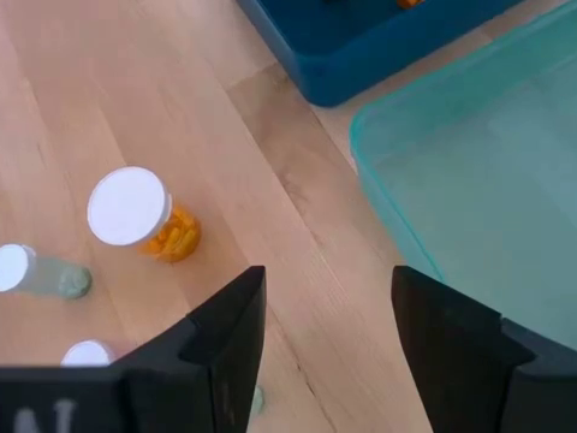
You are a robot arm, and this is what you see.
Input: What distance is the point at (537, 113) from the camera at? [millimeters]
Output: 255
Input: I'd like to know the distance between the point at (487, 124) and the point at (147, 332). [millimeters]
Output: 261
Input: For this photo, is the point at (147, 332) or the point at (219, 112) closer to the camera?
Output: point at (147, 332)
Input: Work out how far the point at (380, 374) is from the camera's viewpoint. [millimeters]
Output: 221
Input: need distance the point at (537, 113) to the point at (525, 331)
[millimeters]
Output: 241
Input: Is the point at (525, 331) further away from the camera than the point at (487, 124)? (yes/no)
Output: no
